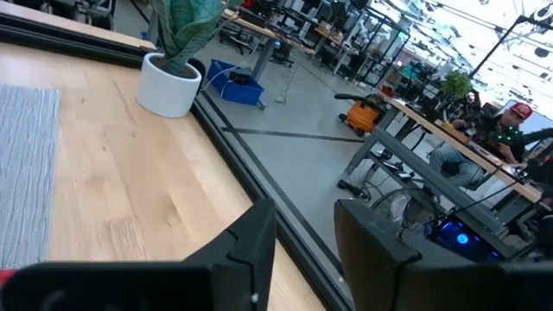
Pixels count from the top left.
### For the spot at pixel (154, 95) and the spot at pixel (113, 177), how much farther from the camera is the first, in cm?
About 13 centimetres further away.

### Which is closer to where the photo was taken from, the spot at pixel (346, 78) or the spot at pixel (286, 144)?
That's the spot at pixel (286, 144).

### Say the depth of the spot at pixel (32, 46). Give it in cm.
Approximately 46 centimetres.

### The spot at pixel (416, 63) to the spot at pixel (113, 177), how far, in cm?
It comes to 523 centimetres.

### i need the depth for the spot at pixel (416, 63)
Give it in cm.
Approximately 464 centimetres.

